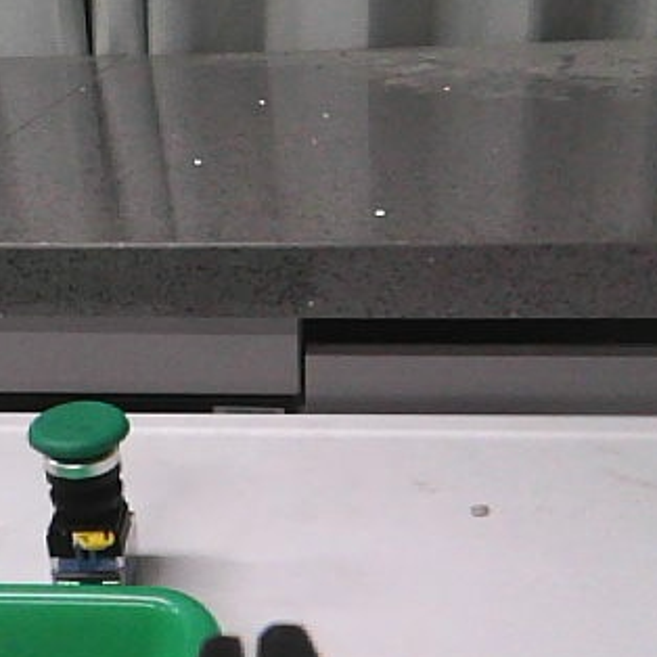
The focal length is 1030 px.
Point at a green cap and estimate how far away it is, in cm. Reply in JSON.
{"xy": [76, 432], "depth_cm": 38.8}
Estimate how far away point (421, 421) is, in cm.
54.1
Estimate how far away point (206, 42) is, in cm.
98.9
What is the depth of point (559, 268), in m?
0.49
